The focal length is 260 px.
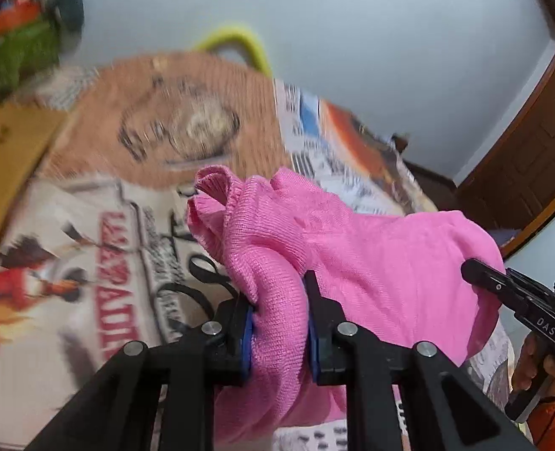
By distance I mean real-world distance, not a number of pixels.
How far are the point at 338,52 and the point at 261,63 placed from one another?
1.336 feet

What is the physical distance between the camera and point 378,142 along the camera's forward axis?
610 millimetres

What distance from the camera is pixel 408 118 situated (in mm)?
1466

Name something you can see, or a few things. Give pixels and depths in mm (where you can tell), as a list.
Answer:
- small pink knit garment (364,263): 139 mm
- wooden door (554,144)
- printed sheet (68,246): 236 mm

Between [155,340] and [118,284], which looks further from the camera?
[118,284]

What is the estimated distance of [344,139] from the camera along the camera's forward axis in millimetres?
560

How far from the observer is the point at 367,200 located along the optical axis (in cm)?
37.7

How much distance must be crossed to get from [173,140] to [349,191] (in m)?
0.305

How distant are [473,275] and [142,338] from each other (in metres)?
0.283

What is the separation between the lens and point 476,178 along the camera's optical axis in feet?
5.632

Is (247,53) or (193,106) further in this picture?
(247,53)

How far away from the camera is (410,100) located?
1352mm

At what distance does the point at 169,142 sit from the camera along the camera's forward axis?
402 mm

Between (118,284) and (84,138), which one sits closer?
(118,284)

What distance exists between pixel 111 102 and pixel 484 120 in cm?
232.0

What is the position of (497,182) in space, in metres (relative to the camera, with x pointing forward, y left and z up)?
(1.571, -1.835, 0.337)

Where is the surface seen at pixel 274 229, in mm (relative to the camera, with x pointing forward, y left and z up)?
(110, 1, -2)

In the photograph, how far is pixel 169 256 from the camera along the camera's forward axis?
0.261m
